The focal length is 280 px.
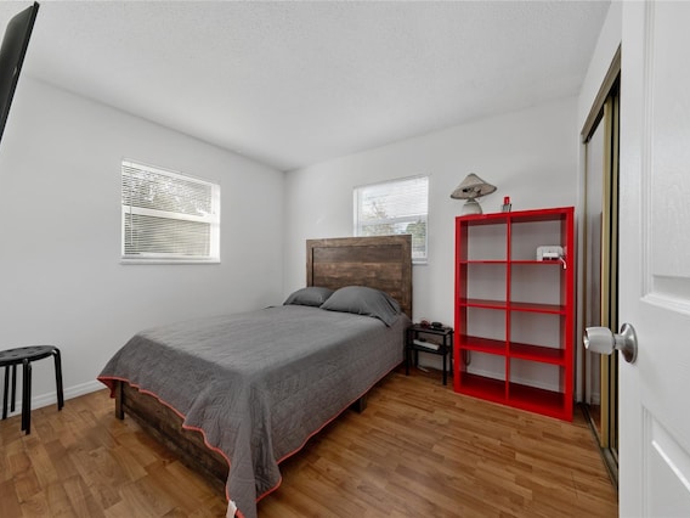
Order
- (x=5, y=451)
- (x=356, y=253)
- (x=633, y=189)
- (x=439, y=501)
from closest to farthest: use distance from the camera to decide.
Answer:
(x=633, y=189) → (x=439, y=501) → (x=5, y=451) → (x=356, y=253)

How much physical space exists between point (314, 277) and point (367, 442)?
91.5 inches

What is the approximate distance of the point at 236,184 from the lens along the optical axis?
3.66m

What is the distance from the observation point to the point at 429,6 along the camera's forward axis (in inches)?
61.6

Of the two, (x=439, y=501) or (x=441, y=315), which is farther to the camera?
(x=441, y=315)

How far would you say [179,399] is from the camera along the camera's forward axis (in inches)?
61.3

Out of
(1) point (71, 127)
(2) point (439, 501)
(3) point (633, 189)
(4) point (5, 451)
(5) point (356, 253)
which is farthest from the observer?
(5) point (356, 253)

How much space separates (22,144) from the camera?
7.10 feet

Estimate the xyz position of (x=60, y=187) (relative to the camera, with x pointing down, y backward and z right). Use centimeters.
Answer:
(-58, -234, -231)

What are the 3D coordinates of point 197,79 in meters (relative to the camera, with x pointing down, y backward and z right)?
(-1.37, -2.19, -1.13)

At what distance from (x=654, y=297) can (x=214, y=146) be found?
384 cm

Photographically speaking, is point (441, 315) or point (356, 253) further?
point (356, 253)

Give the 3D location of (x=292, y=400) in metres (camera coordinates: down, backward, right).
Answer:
(0.76, -1.52, -0.28)

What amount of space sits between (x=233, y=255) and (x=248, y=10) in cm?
259

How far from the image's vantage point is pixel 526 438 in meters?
1.84

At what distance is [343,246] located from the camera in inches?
142

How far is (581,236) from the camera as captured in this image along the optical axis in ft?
7.38

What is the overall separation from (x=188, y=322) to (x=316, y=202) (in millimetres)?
2263

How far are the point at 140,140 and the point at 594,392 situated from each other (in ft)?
14.9

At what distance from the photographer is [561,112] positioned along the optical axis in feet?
7.87

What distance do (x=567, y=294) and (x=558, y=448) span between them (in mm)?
1018

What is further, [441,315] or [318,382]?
[441,315]

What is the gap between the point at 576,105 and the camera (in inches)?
92.5
